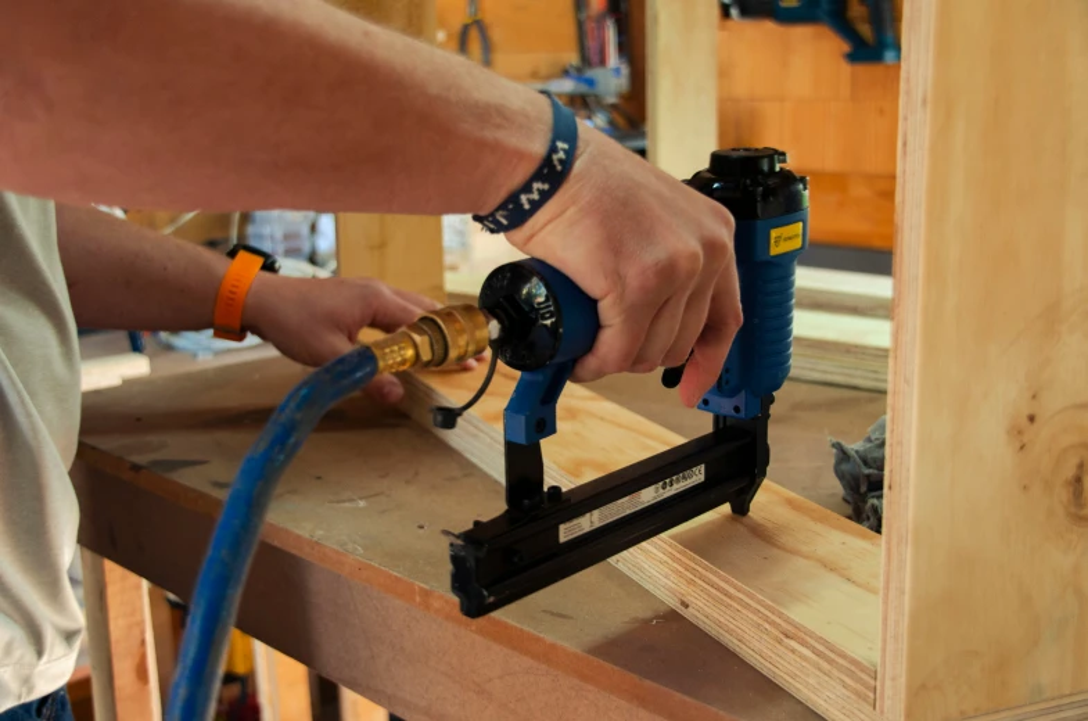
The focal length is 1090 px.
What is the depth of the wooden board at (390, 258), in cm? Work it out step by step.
Edge pixels: (336, 257), (444, 257)
Actual size ≈ 15.3 cm
Size in pixels = 444 − 336 = 108 px
Distance from the camera = focal length × actual size / size in pixels = 1090 × 15.3 / 108 = 154.4 cm
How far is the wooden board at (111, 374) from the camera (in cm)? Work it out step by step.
Edge pixels: (81, 377), (150, 365)
Actual size ≈ 11.6 cm
Size in pixels = √((150 − 81)² + (377 − 365)²) = 70 px
Distance from the camera = focal length × actual size / size in pixels = 1090 × 11.6 / 70 = 180.6 cm
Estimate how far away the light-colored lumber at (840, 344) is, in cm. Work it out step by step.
Edge pixels: (793, 342), (889, 355)
Actual size ≈ 12.8 cm
Size in pixels = √((889 − 793)² + (355 − 342)²) = 97 px
Distance from the camera = focal length × actual size / size in pixels = 1090 × 12.8 / 97 = 143.8 cm
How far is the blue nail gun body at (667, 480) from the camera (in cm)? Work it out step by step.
Edge pixels: (781, 152), (464, 614)
Actual size ≈ 41.8 cm
Size in pixels = √((781 − 464)² + (614 − 152)²) = 560 px
Distance from the camera = focal length × actual size / size in pixels = 1090 × 41.8 / 560 = 81.4 cm
